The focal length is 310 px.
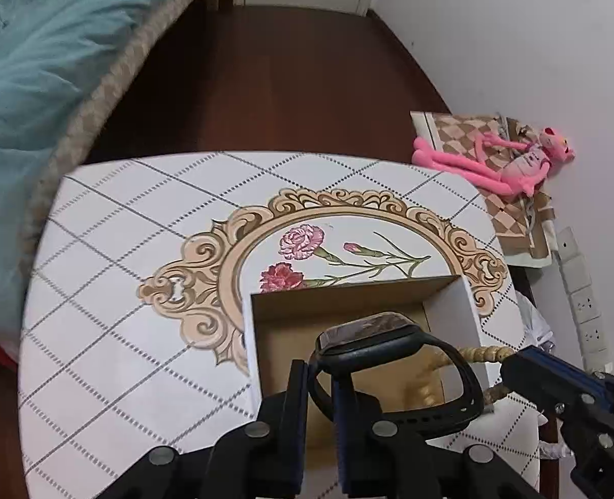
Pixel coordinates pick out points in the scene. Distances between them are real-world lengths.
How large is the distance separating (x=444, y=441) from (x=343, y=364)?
0.735 feet

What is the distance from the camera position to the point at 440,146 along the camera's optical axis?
779 mm

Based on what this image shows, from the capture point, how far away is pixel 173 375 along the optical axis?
23.0 centimetres

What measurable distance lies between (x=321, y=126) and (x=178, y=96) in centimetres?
57.7

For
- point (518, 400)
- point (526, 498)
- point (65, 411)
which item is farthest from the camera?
point (518, 400)

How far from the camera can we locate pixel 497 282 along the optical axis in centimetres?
32.7

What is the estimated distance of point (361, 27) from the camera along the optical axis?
1.673m

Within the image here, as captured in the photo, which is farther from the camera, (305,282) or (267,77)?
(267,77)

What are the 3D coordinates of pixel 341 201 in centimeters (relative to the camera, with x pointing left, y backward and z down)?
(-3.8, -34.1, -5.4)

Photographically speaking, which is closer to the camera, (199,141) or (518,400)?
(518,400)

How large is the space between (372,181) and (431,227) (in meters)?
0.089

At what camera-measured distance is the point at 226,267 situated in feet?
0.930

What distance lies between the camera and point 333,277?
296 mm

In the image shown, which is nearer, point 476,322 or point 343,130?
point 476,322

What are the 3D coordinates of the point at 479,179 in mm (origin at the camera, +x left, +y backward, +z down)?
(-455, -727, -199)

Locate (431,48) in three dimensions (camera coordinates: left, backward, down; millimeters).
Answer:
(-587, -1203, -1004)

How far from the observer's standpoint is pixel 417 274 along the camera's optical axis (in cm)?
31.3

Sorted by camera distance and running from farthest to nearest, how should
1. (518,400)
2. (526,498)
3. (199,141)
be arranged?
(199,141) → (518,400) → (526,498)

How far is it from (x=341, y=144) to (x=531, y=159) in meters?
0.624

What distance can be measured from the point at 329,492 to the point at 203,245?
0.252 m

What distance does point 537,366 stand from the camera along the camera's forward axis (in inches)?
4.12

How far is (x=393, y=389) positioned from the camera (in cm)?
24.7

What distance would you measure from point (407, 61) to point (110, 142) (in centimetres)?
148.1
